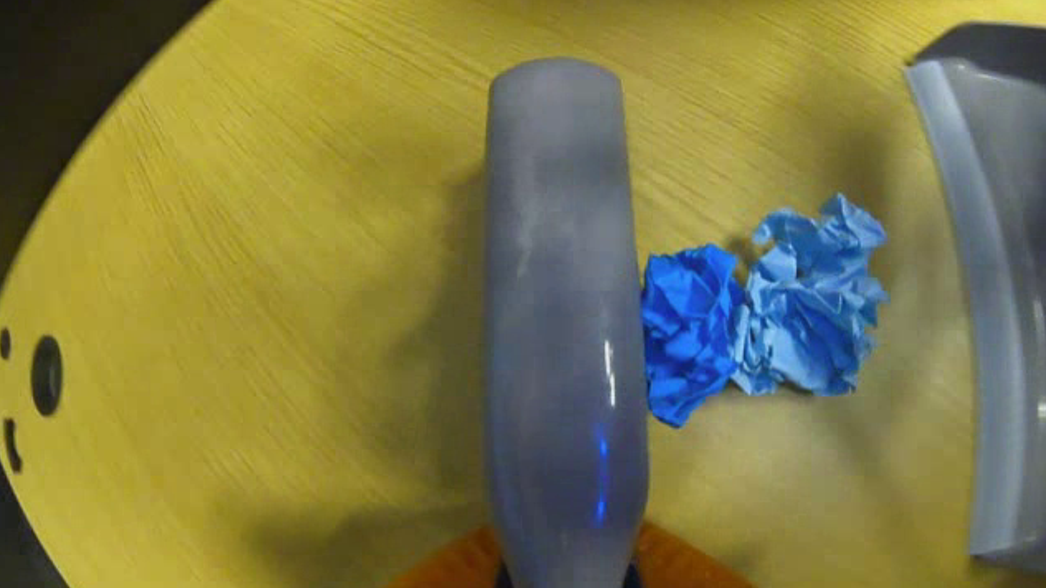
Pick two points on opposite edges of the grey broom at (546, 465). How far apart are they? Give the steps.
Actual span ≈ 3.4 cm
Endpoints: (484, 465), (648, 465)
Apparent span = 648 − 484 = 164 px
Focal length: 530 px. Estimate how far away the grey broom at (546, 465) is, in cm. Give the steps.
Distance = focal length × actual span / apparent span = 530 × 3.4 / 164 = 11.0 cm
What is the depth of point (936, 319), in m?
0.155
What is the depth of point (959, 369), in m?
0.150
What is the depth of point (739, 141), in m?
0.174
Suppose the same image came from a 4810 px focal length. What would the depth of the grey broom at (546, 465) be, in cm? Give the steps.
Distance = focal length × actual span / apparent span = 4810 × 3.4 / 164 = 99.7 cm
